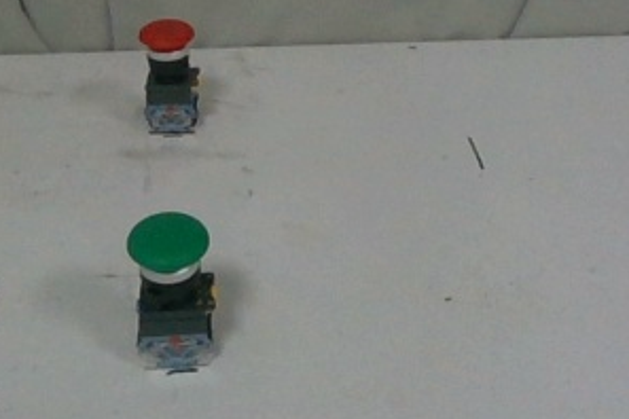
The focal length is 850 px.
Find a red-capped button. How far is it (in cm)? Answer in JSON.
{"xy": [166, 37], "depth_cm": 57.5}
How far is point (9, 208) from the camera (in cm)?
53.9
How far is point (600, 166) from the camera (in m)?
0.559
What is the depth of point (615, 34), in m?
0.712
